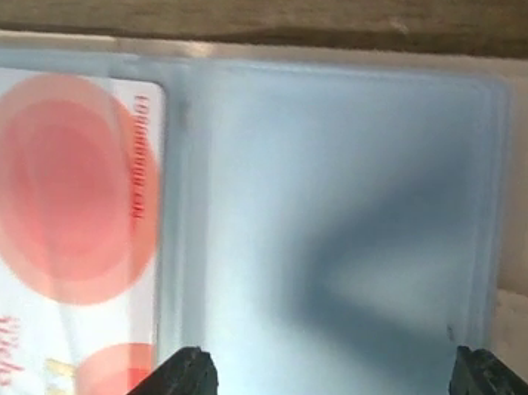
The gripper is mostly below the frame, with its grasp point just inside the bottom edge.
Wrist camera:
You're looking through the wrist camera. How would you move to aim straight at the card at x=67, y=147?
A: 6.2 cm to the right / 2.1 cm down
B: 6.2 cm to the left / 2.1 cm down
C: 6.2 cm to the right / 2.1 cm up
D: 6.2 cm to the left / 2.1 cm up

D

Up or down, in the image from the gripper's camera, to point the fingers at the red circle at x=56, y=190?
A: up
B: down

A

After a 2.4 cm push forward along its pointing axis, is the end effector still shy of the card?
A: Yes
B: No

A

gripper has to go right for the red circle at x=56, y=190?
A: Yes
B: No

B

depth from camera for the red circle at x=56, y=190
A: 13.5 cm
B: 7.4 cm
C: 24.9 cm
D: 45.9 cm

A

